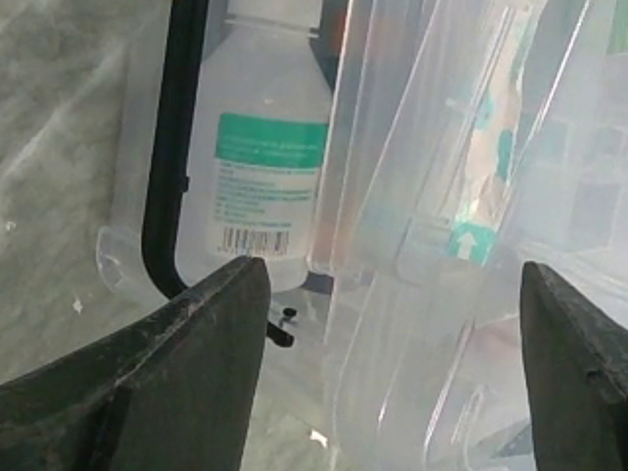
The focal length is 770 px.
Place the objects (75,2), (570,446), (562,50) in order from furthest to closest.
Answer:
1. (75,2)
2. (562,50)
3. (570,446)

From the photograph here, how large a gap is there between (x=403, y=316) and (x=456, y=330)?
1.5 cm

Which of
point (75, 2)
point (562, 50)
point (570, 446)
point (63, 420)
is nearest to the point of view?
point (63, 420)

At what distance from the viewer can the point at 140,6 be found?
24.0cm

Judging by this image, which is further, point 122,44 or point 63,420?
point 122,44

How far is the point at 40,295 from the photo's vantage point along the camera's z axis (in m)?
0.25

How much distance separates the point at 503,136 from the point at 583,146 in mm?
31

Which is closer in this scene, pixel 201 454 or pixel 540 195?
pixel 201 454

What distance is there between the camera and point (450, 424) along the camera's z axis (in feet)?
0.56

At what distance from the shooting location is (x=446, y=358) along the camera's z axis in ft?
0.53

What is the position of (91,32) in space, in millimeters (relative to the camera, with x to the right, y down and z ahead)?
(-65, -60, 233)

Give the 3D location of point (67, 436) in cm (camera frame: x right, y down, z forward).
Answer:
(-2.1, 1.8, 7.3)

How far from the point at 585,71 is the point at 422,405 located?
8.1 centimetres

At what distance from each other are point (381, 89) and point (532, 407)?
2.47 inches

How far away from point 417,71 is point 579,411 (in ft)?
0.23

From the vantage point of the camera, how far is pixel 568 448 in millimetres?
100

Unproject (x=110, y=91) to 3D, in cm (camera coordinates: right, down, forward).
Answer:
(-6.1, -4.4, 24.3)

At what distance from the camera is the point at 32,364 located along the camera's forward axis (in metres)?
0.25

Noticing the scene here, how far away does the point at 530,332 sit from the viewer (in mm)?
131

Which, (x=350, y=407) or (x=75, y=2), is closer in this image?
(x=350, y=407)

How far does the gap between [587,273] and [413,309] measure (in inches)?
2.50

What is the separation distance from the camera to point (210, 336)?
4.55 inches

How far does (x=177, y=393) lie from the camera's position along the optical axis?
101 mm
